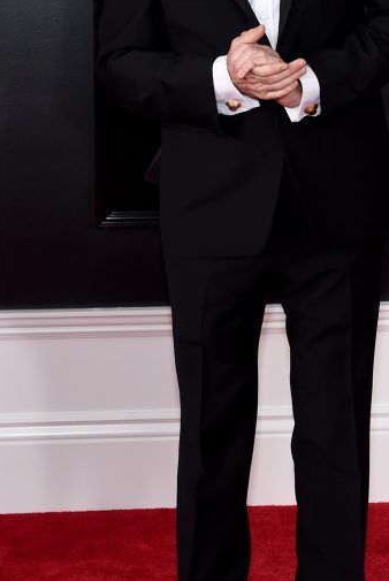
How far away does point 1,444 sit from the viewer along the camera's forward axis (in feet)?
12.2

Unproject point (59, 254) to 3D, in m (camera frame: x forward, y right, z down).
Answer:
(3.66, -0.38, -0.10)

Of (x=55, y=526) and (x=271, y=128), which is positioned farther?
(x=55, y=526)

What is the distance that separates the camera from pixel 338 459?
2.66 metres

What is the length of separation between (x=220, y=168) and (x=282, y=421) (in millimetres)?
1395

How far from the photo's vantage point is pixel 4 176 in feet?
11.8

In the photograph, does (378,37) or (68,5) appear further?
(68,5)

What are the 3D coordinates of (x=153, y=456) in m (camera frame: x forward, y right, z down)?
(3.75, -0.12, 0.48)

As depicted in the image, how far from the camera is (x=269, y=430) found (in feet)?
12.3

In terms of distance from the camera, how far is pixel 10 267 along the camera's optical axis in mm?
3654

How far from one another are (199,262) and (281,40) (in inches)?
18.5

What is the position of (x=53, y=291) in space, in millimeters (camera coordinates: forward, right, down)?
(3674, -401, 2)

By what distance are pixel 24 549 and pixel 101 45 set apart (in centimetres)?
151

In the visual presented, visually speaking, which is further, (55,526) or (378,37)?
(55,526)

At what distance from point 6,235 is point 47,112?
0.37 metres

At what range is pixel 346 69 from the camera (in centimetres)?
244

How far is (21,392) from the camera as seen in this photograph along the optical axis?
3.72 m

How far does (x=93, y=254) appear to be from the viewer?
366 centimetres

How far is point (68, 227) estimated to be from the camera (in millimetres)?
3637

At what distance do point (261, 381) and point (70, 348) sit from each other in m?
0.56

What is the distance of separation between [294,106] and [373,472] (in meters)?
1.63
